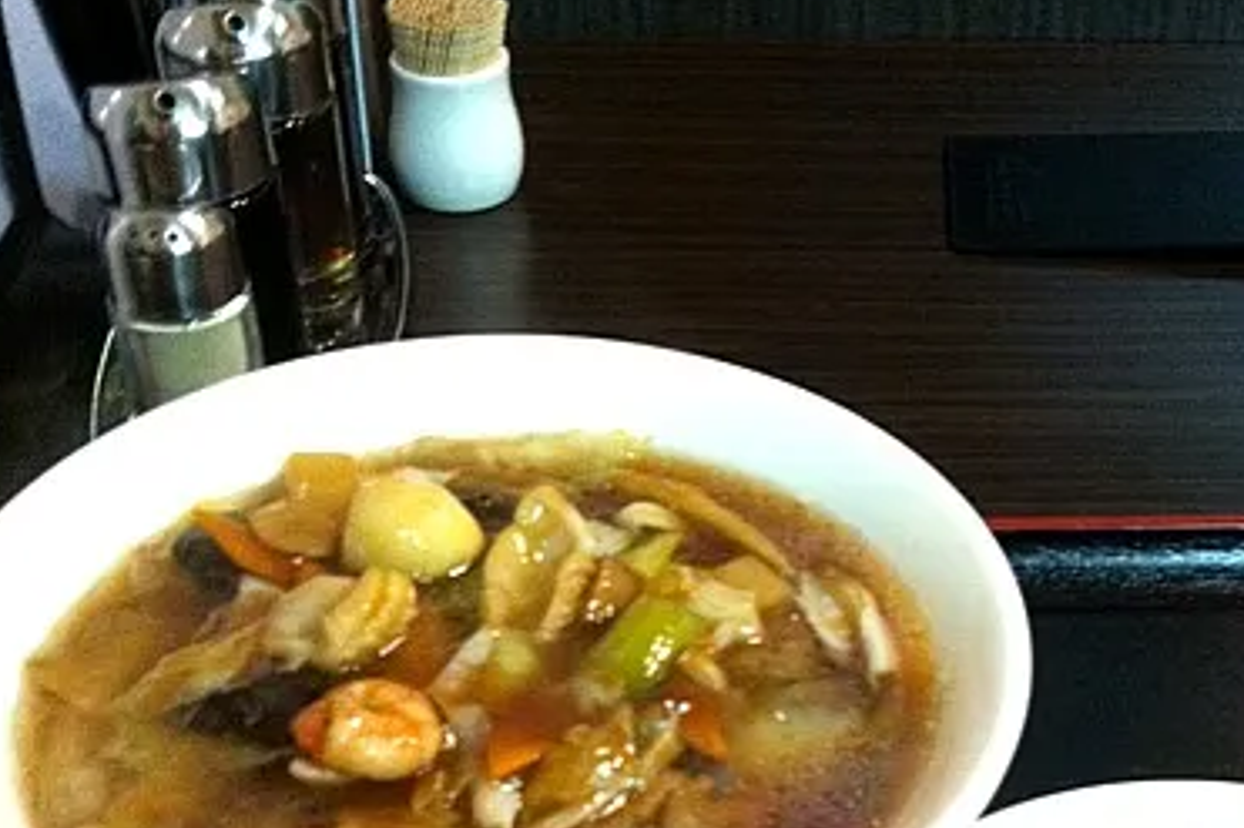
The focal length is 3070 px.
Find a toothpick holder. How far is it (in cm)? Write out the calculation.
Location: (457, 135)
Endpoints: (444, 75), (471, 209)
Size in the image = sqrt((471 - 444)**2 + (209 - 75)**2) = 137 px
Real size ~ 4.4 cm
Distance from the camera = focal length * real size / size in the image = 3070 * 4.4 / 137 = 98.6 cm
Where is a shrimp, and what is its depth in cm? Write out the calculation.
Location: (373, 732)
Endpoints: (293, 729), (447, 732)
Size in the image = sqrt((447 - 293)**2 + (732 - 729)**2) = 154 px
Real size ~ 3.3 cm
Distance from the camera = focal length * real size / size in the image = 3070 * 3.3 / 154 = 65.8 cm
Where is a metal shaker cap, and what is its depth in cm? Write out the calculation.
Location: (182, 139)
Endpoints: (98, 129), (269, 152)
Size in the image = sqrt((269 - 98)**2 + (152 - 129)**2) = 173 px
Real size ~ 4.5 cm
Distance from the camera = focal length * real size / size in the image = 3070 * 4.5 / 173 = 79.9 cm
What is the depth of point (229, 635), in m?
0.693
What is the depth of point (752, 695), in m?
0.693
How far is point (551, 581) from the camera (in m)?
0.713
